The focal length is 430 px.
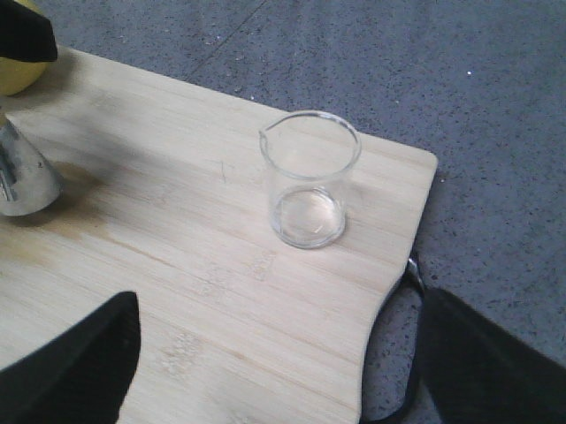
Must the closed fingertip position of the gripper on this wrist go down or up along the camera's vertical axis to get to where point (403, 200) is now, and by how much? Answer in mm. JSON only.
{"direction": "up", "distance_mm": 33}

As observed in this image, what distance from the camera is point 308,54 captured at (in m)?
0.40

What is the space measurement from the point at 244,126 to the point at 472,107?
18.7cm

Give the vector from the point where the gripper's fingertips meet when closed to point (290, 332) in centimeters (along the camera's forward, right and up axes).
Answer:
(8.8, 0.1, -3.0)

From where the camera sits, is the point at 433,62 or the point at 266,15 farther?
the point at 266,15

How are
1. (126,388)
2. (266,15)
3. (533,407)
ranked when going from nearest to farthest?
(533,407)
(126,388)
(266,15)

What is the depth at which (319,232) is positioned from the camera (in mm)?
237

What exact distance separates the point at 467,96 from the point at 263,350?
27.6 centimetres

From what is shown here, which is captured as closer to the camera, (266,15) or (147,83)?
(147,83)

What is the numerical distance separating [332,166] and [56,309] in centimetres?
17.7

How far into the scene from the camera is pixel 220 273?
22.6cm

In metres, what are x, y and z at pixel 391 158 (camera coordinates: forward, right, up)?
(0.285, 0.069, 0.029)

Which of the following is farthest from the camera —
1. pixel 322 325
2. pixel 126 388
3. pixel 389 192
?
pixel 389 192

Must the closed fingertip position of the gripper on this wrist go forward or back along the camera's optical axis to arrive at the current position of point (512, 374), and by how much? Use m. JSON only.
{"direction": "back", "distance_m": 0.041}

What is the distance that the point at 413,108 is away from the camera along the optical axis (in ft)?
1.15

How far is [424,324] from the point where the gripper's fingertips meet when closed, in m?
0.04

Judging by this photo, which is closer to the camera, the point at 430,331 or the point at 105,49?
the point at 430,331

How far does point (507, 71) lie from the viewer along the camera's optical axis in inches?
15.19

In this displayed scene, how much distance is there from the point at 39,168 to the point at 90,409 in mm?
185

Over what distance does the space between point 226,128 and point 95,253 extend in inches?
4.78

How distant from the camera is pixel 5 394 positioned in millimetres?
68

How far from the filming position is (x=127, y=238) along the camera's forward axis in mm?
241

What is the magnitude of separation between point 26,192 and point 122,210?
0.161ft

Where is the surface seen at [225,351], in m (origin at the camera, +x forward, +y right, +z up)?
(0.199, -0.028, -0.068)

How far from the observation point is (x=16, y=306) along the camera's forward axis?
0.700ft

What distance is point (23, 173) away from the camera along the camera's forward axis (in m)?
0.23

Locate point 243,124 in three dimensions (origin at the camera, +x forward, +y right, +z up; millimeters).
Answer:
(305, -30, 55)
